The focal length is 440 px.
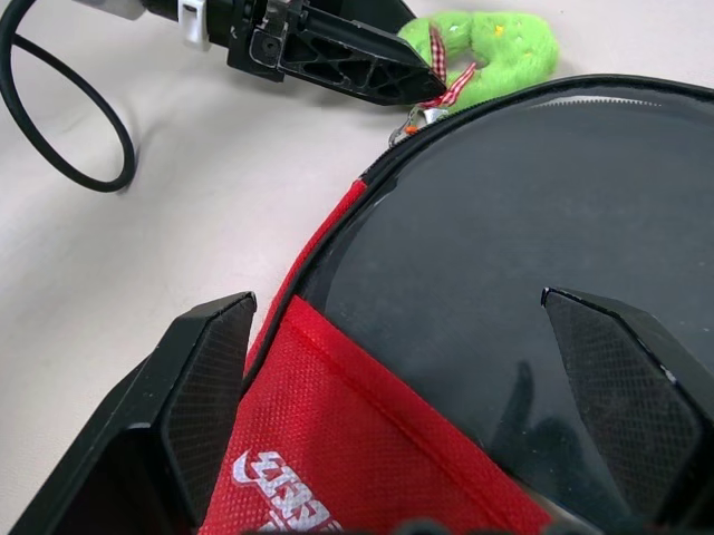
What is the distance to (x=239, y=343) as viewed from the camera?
0.311 feet

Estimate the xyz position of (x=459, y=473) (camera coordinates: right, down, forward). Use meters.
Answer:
(0.027, 0.052, 0.110)

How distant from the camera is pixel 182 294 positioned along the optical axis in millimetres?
185

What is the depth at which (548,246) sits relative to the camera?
0.510 feet

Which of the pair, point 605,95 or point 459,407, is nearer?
point 459,407

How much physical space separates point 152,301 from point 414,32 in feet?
0.603

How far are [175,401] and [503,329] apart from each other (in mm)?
108

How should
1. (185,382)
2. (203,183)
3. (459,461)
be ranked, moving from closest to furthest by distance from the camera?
(185,382) < (459,461) < (203,183)

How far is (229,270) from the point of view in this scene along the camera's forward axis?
0.187 meters

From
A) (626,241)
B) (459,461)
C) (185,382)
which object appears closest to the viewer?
(185,382)

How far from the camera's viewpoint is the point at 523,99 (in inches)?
7.69

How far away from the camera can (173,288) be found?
7.38 inches

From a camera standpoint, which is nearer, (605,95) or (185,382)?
(185,382)

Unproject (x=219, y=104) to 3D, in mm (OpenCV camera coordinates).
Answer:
(-77, -95, 253)

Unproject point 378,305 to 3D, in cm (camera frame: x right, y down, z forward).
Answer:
(0.9, 1.3, 15.2)

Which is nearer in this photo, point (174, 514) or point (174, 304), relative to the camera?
point (174, 514)

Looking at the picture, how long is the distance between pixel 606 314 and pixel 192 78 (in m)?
0.273

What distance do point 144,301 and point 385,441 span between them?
123 mm

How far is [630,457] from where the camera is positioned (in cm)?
7.1

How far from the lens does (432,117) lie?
0.690 ft

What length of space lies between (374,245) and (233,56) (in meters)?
0.132

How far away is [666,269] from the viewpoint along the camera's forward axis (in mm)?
142

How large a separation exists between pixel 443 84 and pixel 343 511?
0.630ft
